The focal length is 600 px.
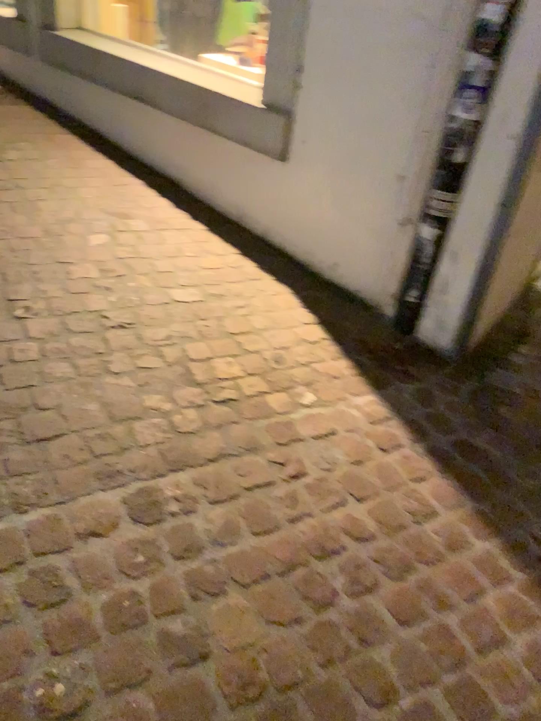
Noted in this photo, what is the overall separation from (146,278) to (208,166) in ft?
2.53

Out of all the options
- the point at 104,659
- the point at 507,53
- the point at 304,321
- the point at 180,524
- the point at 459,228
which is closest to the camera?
the point at 104,659

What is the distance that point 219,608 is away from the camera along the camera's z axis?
4.22 feet

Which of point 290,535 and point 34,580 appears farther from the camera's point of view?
point 290,535

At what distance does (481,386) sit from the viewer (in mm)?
2193

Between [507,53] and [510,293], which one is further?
[510,293]

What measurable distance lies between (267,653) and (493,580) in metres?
0.61

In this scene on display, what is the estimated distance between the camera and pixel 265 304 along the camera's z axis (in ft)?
7.66

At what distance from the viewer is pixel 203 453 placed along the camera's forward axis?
5.37 feet

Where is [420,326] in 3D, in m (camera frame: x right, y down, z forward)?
(0.58, -0.10, 2.28)

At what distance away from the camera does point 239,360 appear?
2.01 metres

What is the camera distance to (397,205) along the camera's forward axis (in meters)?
2.17

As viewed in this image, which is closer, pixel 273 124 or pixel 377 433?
pixel 377 433

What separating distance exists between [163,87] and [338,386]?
171 cm

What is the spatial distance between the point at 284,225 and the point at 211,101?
64 cm

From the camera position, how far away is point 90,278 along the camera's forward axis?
7.27 feet

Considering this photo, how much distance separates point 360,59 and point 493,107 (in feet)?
1.70

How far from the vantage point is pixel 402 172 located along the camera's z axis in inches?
83.1

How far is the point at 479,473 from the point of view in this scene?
1782 millimetres

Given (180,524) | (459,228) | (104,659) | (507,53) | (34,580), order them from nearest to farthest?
(104,659)
(34,580)
(180,524)
(507,53)
(459,228)

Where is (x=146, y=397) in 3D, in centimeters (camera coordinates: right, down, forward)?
(-37, 13, 177)

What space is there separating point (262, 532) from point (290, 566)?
11 cm

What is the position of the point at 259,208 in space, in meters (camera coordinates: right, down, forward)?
(-0.05, -0.64, 2.64)
